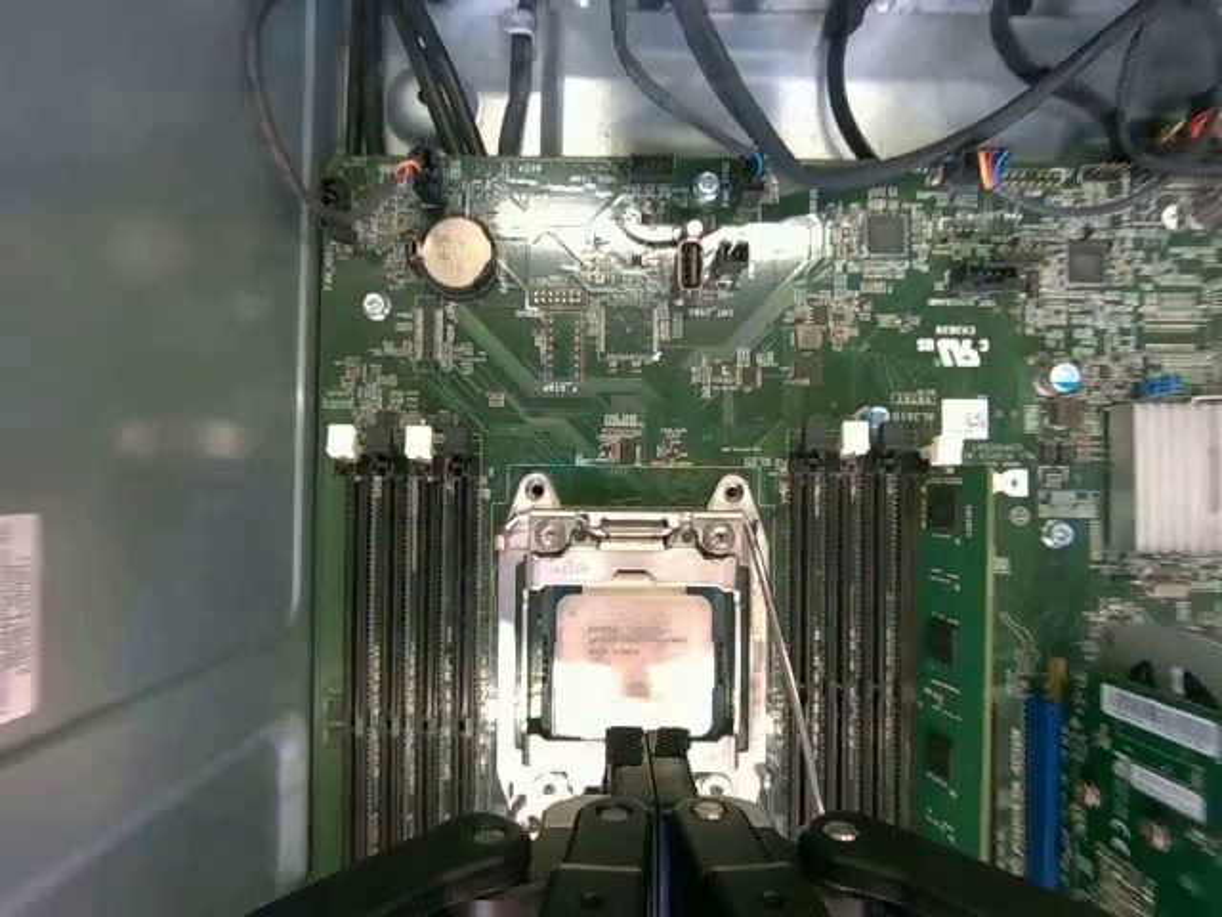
> For a two-finger grasp, how wide is the round silver battery in cm?
2.3 centimeters
> Estimate the distance between the camera and the green motherboard. Report lengths in cm.
21.6 centimeters
> How far does the cpu cover lie from the point of view of this shot in cm?
21.1 centimeters
> The green motherboard seen at x=573, y=346 to the round silver battery seen at x=453, y=249, how far in cm?
4.3 centimeters
